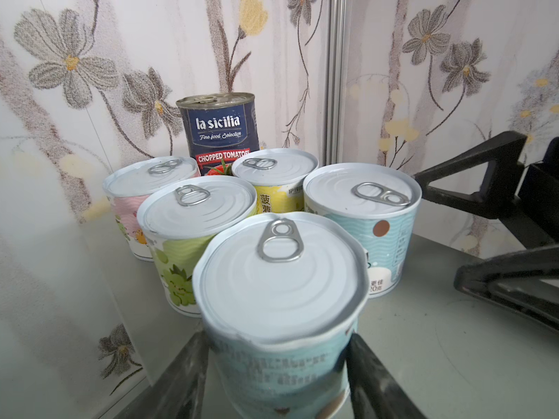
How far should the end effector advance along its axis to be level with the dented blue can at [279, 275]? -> About 5 mm, forward only.
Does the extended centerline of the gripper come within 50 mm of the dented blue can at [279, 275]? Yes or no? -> yes
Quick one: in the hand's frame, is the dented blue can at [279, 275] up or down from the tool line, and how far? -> It's 28 mm up in the gripper's frame.
